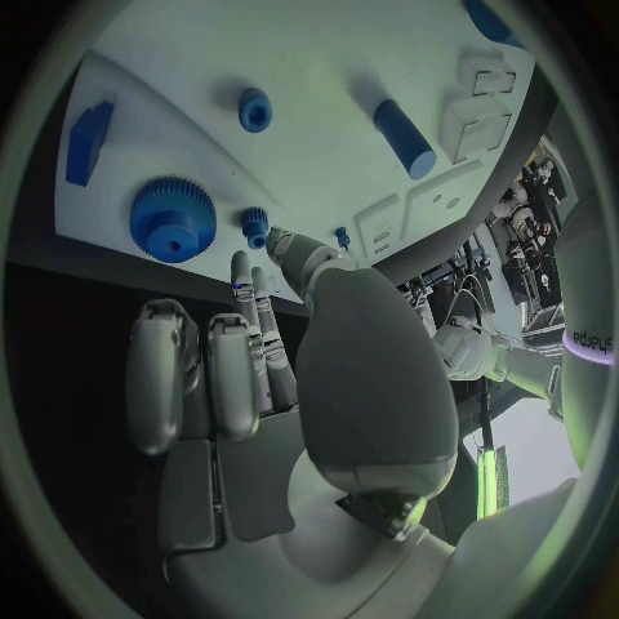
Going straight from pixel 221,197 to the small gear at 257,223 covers 0.031 meters.
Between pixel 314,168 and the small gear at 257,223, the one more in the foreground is pixel 314,168.
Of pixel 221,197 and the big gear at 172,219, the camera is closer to the big gear at 172,219.
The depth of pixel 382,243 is 0.230 meters.
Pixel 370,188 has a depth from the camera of 0.141 meters.
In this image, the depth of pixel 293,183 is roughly 0.105 meters.
